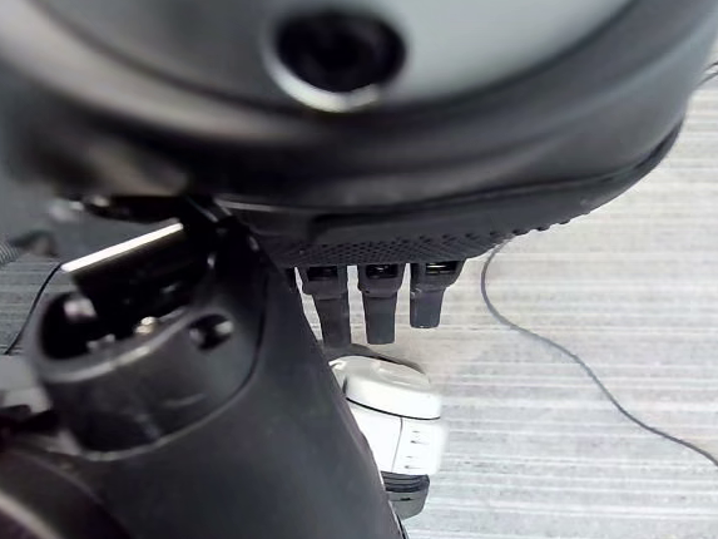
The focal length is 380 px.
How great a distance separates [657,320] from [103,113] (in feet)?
2.34

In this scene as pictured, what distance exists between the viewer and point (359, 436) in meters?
0.09

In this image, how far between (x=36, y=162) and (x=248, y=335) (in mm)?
40

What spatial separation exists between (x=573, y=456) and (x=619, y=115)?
669 millimetres

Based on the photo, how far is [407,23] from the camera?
0.05m

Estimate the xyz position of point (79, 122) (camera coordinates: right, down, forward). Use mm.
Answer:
(-39, -20, 54)

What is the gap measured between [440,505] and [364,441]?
2.085 ft

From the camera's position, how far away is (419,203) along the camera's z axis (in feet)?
0.25

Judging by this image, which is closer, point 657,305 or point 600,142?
point 600,142

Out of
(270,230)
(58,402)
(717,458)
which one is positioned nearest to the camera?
(58,402)

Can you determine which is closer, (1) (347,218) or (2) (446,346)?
(1) (347,218)

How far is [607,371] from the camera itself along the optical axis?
57.0 centimetres

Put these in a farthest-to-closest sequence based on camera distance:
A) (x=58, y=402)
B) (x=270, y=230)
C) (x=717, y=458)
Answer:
(x=717, y=458)
(x=270, y=230)
(x=58, y=402)

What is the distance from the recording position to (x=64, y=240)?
0.06 metres

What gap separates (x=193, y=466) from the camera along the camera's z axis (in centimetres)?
6.0

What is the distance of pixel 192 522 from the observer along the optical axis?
0.200 feet

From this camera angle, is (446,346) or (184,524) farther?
(446,346)

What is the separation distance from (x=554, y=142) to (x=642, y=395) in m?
0.67

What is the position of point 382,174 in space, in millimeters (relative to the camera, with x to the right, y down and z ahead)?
(4, -17, 67)

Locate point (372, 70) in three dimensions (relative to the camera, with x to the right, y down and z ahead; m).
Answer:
(0.002, -0.028, 0.055)

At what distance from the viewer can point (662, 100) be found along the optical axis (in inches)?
2.62

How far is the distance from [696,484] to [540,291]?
1.218 feet

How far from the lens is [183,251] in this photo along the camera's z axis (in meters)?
0.06
